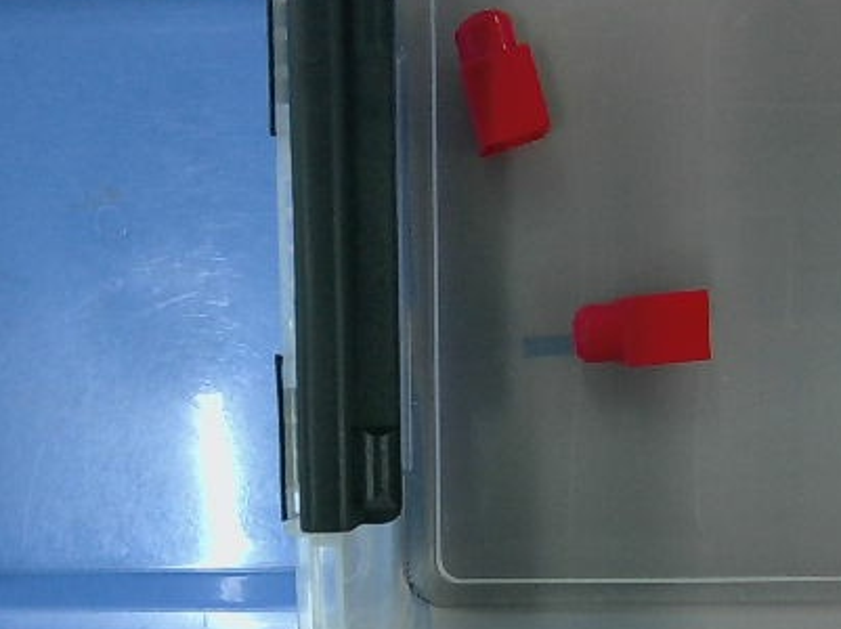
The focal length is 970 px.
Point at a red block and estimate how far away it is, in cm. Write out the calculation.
Location: (649, 330)
Endpoints: (575, 337), (709, 324)
Span in pixels = sqrt((709 - 575)^2 + (337 - 324)^2) = 135 px
True span: about 5.8 cm
Distance = focal length * true span / span in pixels = 970 * 5.8 / 135 = 41.7 cm
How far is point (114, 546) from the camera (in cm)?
48.4
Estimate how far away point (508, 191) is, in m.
0.460
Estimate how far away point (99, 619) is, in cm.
46.4
